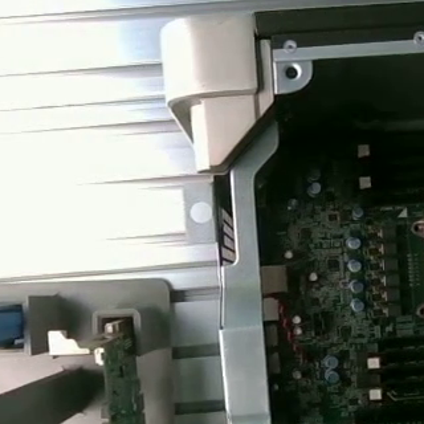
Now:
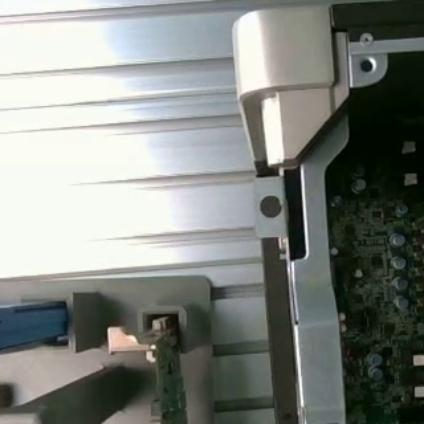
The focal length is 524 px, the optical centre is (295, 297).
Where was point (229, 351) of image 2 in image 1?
[189, 354]
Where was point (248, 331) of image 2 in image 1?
[207, 334]
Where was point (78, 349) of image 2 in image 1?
[34, 351]
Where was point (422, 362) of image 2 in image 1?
[376, 365]
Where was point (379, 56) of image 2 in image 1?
[303, 62]
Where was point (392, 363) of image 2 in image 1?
[349, 366]
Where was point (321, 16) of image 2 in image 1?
[245, 23]
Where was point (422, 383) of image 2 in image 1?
[377, 386]
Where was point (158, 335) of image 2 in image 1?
[108, 339]
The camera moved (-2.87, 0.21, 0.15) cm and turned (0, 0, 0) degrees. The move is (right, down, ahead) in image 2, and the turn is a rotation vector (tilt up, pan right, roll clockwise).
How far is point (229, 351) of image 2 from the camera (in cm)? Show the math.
In image 1: (189, 354)
Lens distortion: small
With the camera's turn undone = (189, 354) rotated by (0, 0, 0) degrees = (189, 354)
Shift in x = 189 − 229 = -40 px
Pixels from centre = 189 − 295 = -106 px
Depth = (focal length × move right − pixels from centre × move ahead) / shift = (524 × (-2.87) − (-106) × 0.15) / (-40) = (-1503.88 − (-15.9)) / (-40) = -1487.98 / (-40) = 37.2 cm
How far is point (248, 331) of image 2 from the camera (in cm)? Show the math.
In image 1: (207, 334)
Lens distortion: small
With the camera's turn undone = (207, 334) rotated by (0, 0, 0) degrees = (207, 334)
Shift in x = 207 − 248 = -41 px
Pixels from centre = 207 − 295 = -88 px
Depth = (focal length × move right − pixels from centre × move ahead) / shift = (524 × (-2.87) − (-88) × 0.15) / (-41) = (-1503.88 − (-13.2)) / (-41) = -1490.68 / (-41) = 36.4 cm
